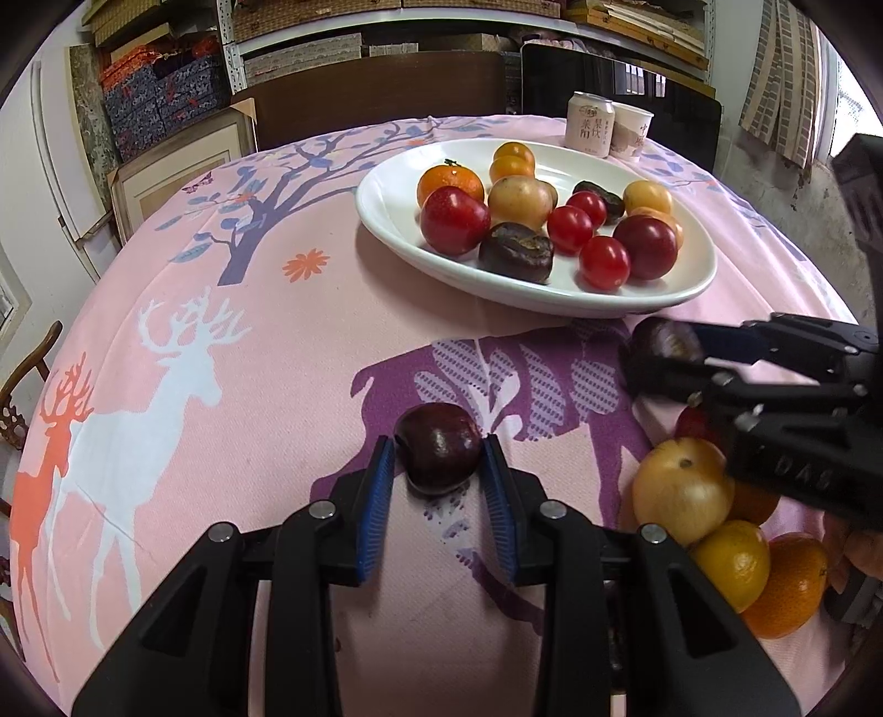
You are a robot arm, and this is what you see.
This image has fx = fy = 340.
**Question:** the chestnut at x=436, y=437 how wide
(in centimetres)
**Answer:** 2.9 centimetres

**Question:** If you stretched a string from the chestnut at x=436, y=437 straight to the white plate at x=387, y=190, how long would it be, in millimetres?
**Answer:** 191 millimetres

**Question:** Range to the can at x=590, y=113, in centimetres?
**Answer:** 31.3 centimetres

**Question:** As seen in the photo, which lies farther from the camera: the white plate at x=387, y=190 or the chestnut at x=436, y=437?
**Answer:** the white plate

